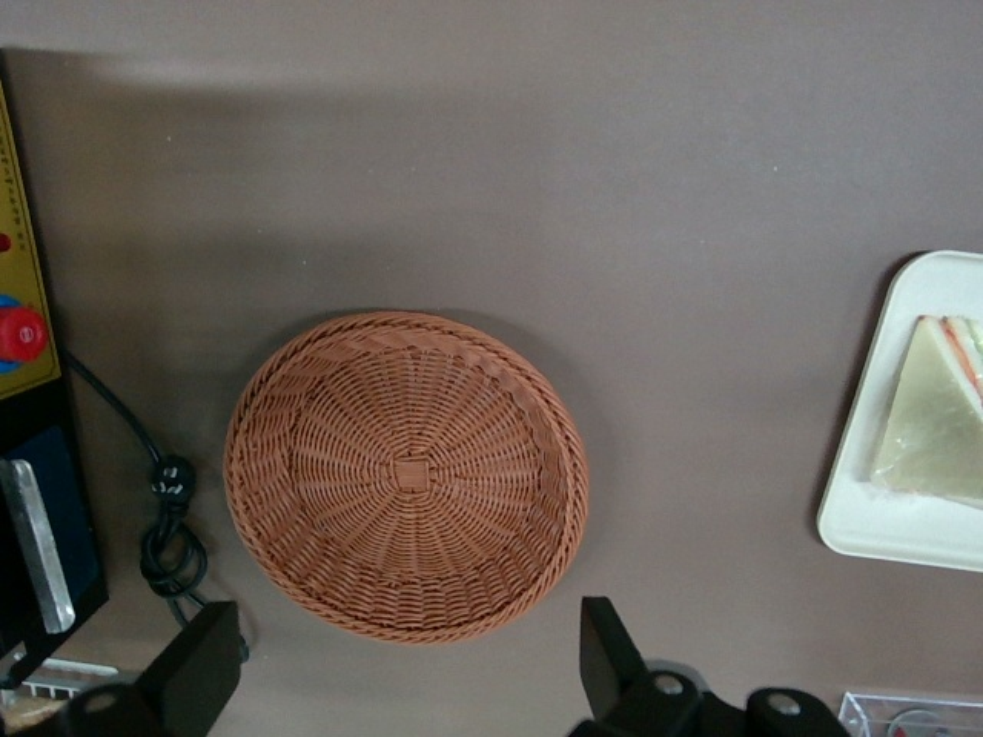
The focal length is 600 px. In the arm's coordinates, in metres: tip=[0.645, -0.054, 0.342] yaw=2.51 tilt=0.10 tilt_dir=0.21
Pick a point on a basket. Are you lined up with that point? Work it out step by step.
Basket: at (407, 464)
Where the gripper would land: (503, 354)
Offset right in the image ~ -0.084 m
Offset up in the image ~ -0.105 m
Image right, in the arm's axes = (cos(yaw), sin(yaw)) = (cos(2.51), sin(2.51)) = (-0.807, 0.590)
Image up, in the arm's axes = (-sin(yaw), cos(yaw)) = (-0.590, -0.807)
Move = offset right * image right + offset up * image up = -0.084 * (-0.807, 0.590) + (-0.105) * (-0.590, -0.807) = (0.130, 0.035) m
New position = tip + move = (0.645, -0.054) + (0.130, 0.035) = (0.775, -0.019) m
Distance to move = sqrt(0.130**2 + 0.035**2) = 0.135 m
Lined up (within 0.02 m)? 0.135 >= 0.02, so no
